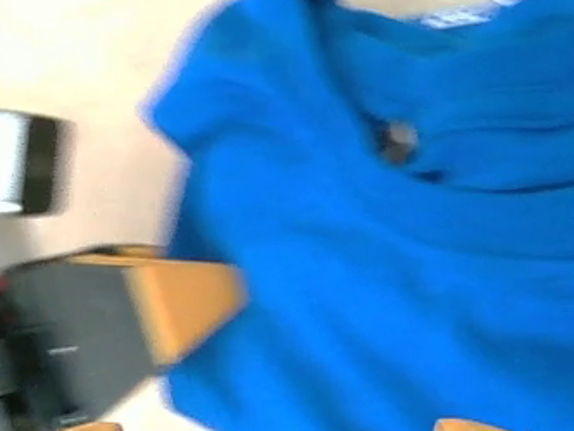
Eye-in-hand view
<question>At what distance from the camera does pixel <80, 237> appear?</question>
<answer>The depth is 43.7 cm.</answer>
<question>Length of the straight line joining pixel <414, 11> and pixel <28, 337>?</question>
<answer>Approximately 18.6 cm.</answer>
<question>How much distance separates the camera from pixel <47, 204>?</question>
<answer>28.4 cm.</answer>
<question>Quick one: depth of pixel <28, 337>?</question>
<answer>The depth is 24.5 cm.</answer>
<question>How far is pixel <207, 224> beyond pixel <561, 64> as seen from the camera?</question>
<answer>by 7.5 cm</answer>
<question>Distance of pixel <414, 11> from the lens?</question>
<answer>It's 25.4 cm away.</answer>
<question>Find the distance between pixel <567, 133> and the camera.</question>
<answer>Approximately 18.1 cm.</answer>
<question>If you measured straight from pixel <47, 204> to pixel <80, 237> with a ruler, what would you get?</question>
<answer>That's roughly 15.8 cm.</answer>
